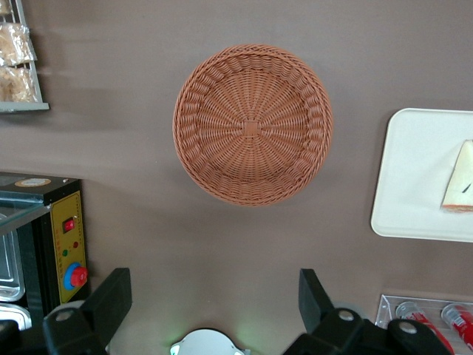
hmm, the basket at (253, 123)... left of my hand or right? Confirmed: right.
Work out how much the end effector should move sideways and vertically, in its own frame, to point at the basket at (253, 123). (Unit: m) Shift 0.043 metres to the right and 0.098 metres up.
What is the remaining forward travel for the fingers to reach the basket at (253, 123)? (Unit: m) The basket at (253, 123): 0.417 metres.
